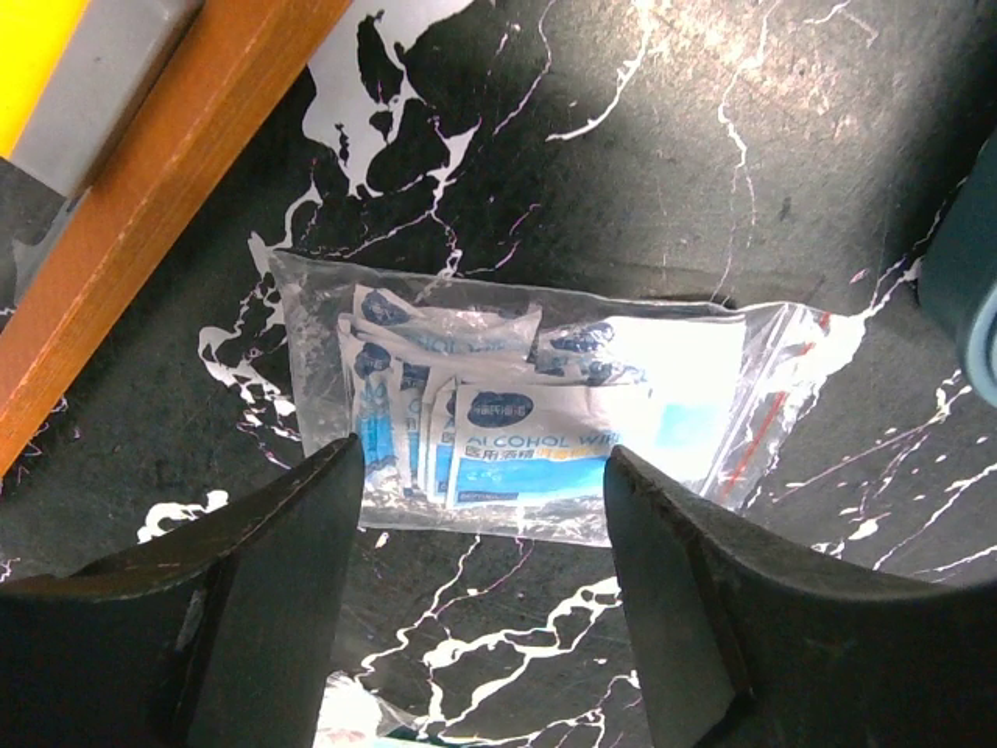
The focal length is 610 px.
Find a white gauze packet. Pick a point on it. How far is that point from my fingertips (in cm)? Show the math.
Where the fingertips would meet: pixel (480, 456), depth ≈ 14.9 cm
White gauze packet: pixel (535, 443), depth ≈ 15.5 cm
Ahead = object depth − fingertip depth = 15.5 − 14.9 = 0.6 cm
Right of the fingertips ≈ 1.4 cm
Down from the fingertips ≈ -0.2 cm
Straight-line distance = √(ahead² + right² + down²) = √(0.6² + 1.4² + (-0.2)²) = 1.5 cm
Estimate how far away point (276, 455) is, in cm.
17.2
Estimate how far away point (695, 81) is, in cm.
11.6
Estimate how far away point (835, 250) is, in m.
0.13
